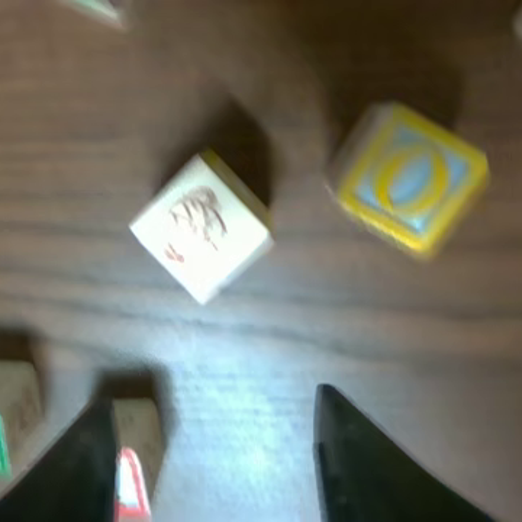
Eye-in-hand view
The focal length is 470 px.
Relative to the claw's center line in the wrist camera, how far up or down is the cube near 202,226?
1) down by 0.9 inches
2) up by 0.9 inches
2
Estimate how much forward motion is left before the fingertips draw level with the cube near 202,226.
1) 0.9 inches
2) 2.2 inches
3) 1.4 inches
2
